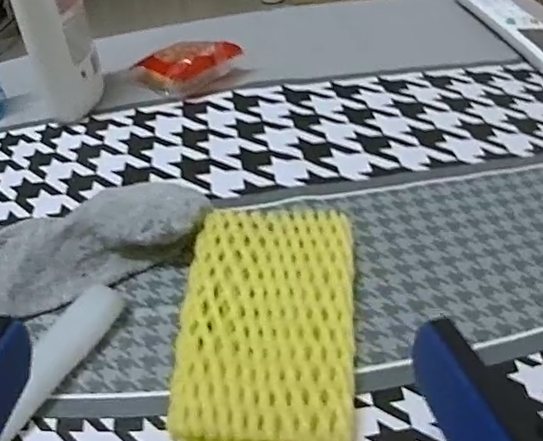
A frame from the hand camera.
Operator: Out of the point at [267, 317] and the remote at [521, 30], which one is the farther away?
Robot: remote at [521, 30]
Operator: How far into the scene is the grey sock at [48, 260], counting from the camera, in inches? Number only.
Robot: 9.0
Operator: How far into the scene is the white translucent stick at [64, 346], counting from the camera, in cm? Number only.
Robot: 19.3
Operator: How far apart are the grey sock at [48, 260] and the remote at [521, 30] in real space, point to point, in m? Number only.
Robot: 0.395
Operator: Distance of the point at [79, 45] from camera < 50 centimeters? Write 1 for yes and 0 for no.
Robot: 1
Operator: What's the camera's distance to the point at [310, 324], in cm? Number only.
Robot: 19.1
